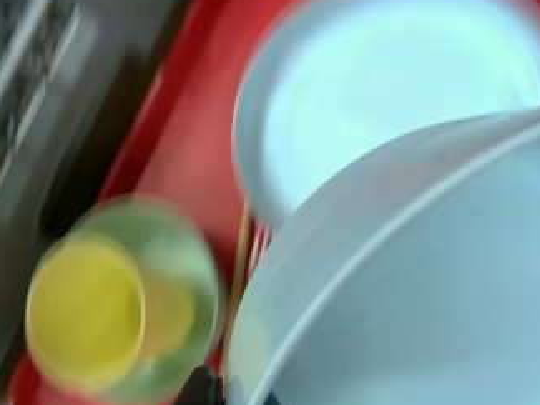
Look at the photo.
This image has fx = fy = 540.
Question: Is it false that the light green bowl near (152,231) sits right of the photo's centre?
Answer: Yes.

Question: Which side of the frame should the arm head for if it wants to touch the yellow cup near (110,311): right or left?
Answer: Left.

